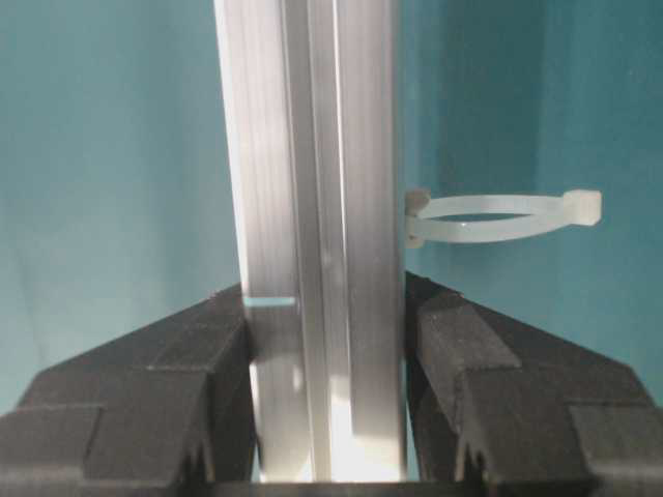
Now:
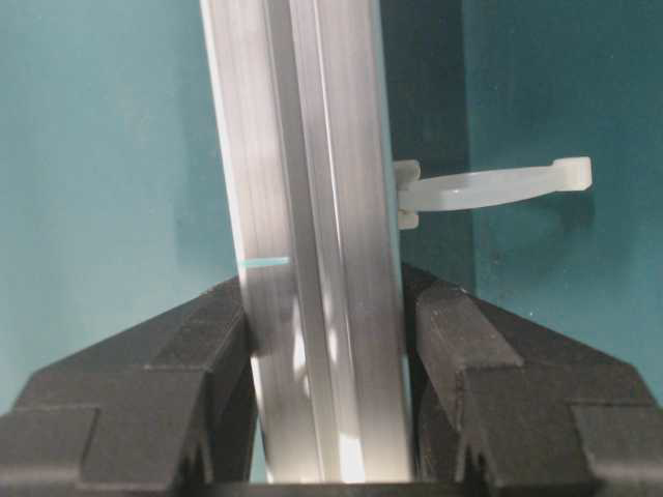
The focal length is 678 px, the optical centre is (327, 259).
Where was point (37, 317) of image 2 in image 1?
[168, 185]
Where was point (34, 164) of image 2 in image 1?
[175, 88]
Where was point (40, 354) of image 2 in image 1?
[168, 209]
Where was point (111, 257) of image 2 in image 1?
[217, 148]
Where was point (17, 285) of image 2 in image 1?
[157, 164]
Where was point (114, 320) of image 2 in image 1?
[216, 188]
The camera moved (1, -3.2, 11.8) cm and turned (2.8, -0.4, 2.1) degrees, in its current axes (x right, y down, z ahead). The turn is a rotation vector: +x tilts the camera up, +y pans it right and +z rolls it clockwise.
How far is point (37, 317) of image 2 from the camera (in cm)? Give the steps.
Match in image 1: (168, 185)
Lens distortion: small
With the camera's turn undone = (168, 185) rotated by (-2.8, 0.4, -2.1) degrees = (172, 224)
Shift in x = 172 - 37 = 135 px
Pixels from centre = 172 - 327 = -155 px
Depth = (focal length * move right - pixels from centre * move ahead) / shift = (678 * 1 - (-155) * 11.8) / 135 = (678 - (-1829)) / 135 = 2507 / 135 = 18.6 cm
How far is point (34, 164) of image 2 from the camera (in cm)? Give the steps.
Match in image 1: (175, 88)
Lens distortion: small
With the camera's turn undone = (175, 88) rotated by (-2.8, 0.4, -2.1) degrees = (176, 129)
Shift in x = 176 - 34 = 142 px
Pixels from centre = 176 - 327 = -151 px
Depth = (focal length * move right - pixels from centre * move ahead) / shift = (678 * 1 - (-151) * 11.8) / 142 = (678 - (-1781.8)) / 142 = 2459.8 / 142 = 17.3 cm
